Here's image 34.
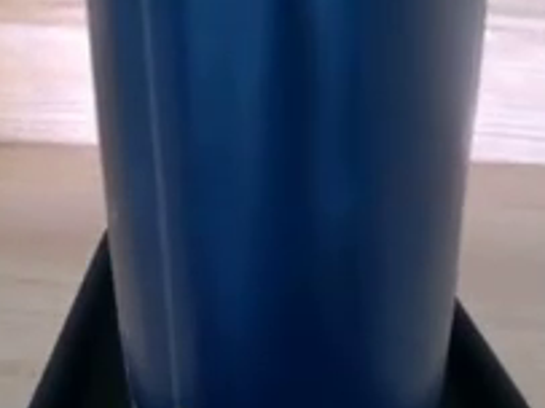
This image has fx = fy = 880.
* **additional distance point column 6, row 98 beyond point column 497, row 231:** 100 mm.
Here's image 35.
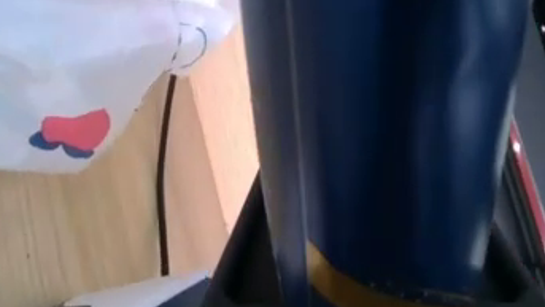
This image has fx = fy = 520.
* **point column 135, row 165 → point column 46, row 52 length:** 186 mm.
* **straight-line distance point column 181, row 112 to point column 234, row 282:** 418 mm.
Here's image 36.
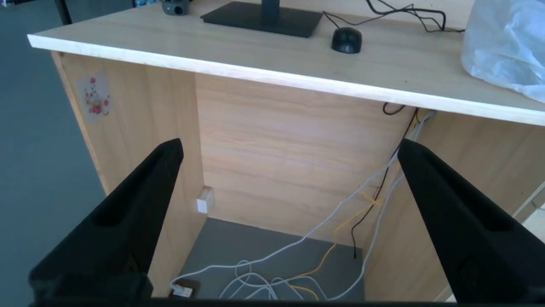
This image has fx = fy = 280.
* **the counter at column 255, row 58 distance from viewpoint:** 401 mm.
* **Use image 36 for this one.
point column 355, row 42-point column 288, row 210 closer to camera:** Point column 355, row 42.
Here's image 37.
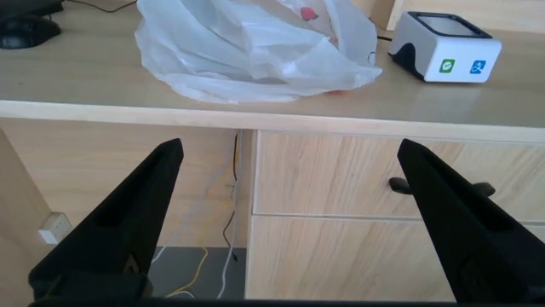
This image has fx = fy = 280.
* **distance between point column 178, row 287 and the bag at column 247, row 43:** 1069 mm.
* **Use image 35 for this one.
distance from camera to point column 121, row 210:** 317 mm.
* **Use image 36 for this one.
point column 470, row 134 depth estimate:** 587 mm.
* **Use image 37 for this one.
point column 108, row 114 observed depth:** 266 mm.
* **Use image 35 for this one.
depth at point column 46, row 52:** 174 mm.
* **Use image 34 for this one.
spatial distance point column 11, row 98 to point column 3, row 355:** 229 mm.
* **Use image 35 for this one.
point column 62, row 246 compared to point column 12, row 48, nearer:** Point column 12, row 48.
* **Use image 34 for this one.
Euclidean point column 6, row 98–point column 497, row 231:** 308 mm.
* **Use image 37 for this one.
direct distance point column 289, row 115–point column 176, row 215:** 906 mm.
